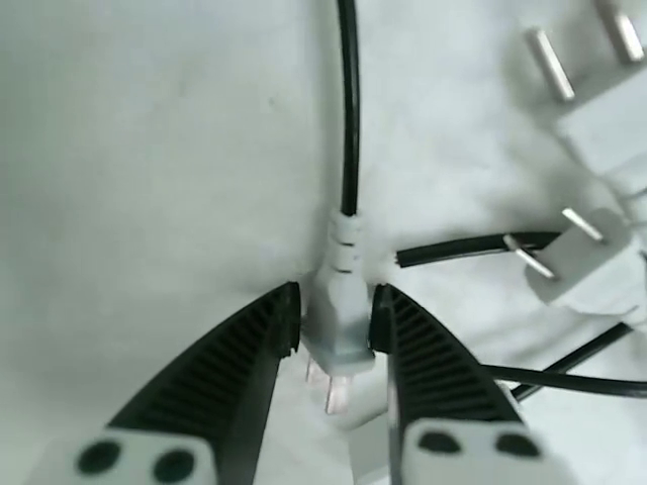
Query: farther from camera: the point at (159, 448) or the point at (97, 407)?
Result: The point at (97, 407).
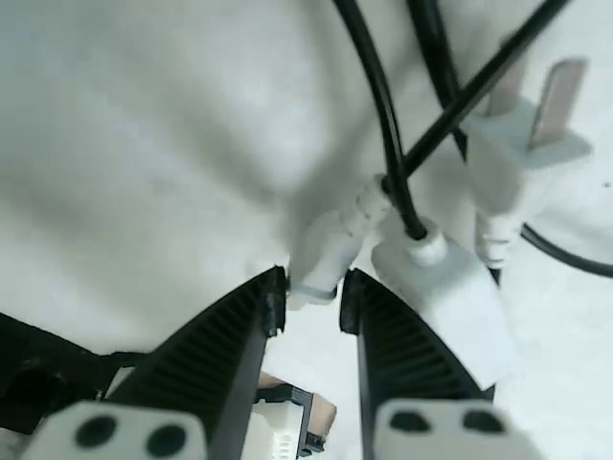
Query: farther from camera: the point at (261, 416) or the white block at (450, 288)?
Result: The point at (261, 416).
